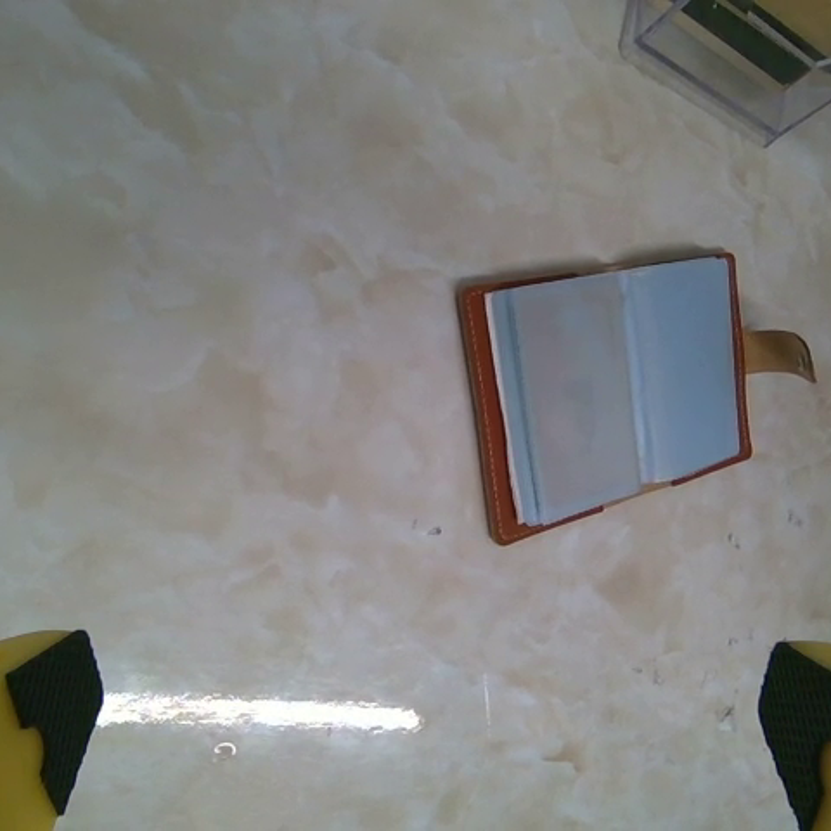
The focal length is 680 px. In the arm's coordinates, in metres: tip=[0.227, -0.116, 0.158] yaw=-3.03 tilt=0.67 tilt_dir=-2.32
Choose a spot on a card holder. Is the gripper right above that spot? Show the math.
Card holder: pixel (610, 395)
Spot straight below the gripper: (195, 509)
Gap right in the picture: about 0.165 m
Gap up in the picture: about 0.038 m
Picture right, in the arm's axes = (cos(yaw), sin(yaw)) = (cos(-3.03), sin(-3.03)) = (-0.994, -0.111)
Picture up, in the arm's axes = (-sin(yaw), cos(yaw)) = (0.111, -0.994)
Move = gap right * picture right + gap up * picture up = 0.165 * (-0.994, -0.111) + 0.038 * (0.111, -0.994) = (-0.160, -0.056) m
Target = tip + move = (0.227, -0.116) + (-0.160, -0.056) = (0.067, -0.172) m
Length of the move = sqrt((-0.160)^2 + (-0.056)^2) = 0.170 m
Lined up (within 0.02 m)? 0.170 >= 0.02, so no
